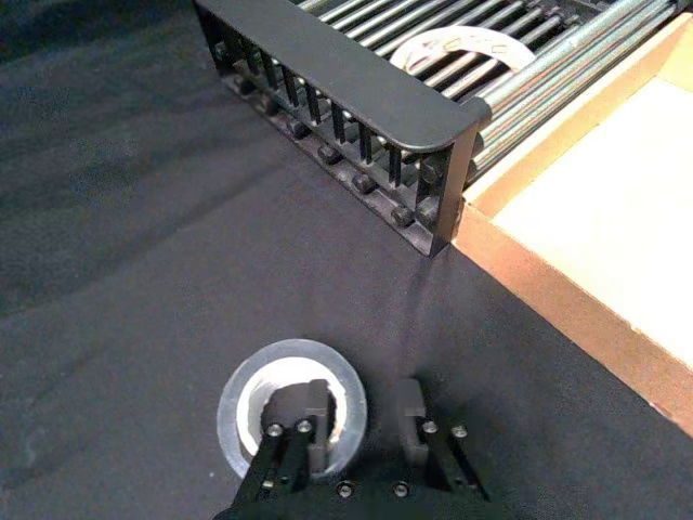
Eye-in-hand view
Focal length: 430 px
Please report the distance between the lens and the surface at (367,495). Answer: Estimated at 0.118 m.
Taking depth into account, what's the distance between the surface at (368,300) and the surface at (654,332)? Answer: 0.133 m
what depth is the surface at (368,300) at Answer: Close to 0.215 m.
Check whether the distance from the camera to the surface at (362,150) is below 0.3 m. Answer yes or no. Answer: Yes.
which of the surface at (35,420) and the surface at (179,209) does the camera see from farther away Answer: My answer is the surface at (179,209).
Range to the surface at (654,332)? Answer: It's 0.194 m away.
How far is the surface at (62,465) from me, looking through this camera? Answer: Approximately 0.187 m.
